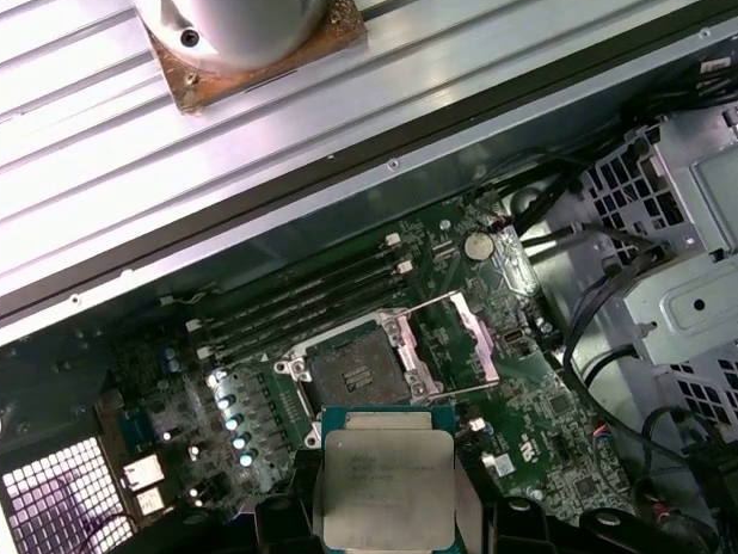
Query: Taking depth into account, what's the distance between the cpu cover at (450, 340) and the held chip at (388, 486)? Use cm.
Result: 18.9
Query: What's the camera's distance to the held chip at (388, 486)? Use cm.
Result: 15.1
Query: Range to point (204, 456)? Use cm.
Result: 32.4
